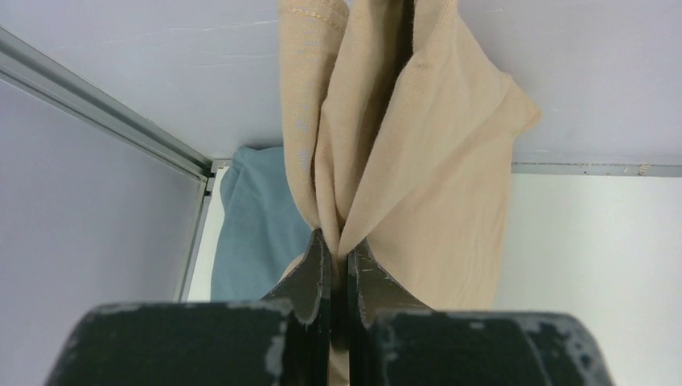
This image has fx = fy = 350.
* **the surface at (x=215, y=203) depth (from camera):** 503 millimeters
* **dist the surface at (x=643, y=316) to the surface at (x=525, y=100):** 243 millimeters
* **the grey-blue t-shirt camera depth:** 408 millimeters
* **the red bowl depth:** can't see any red bowl
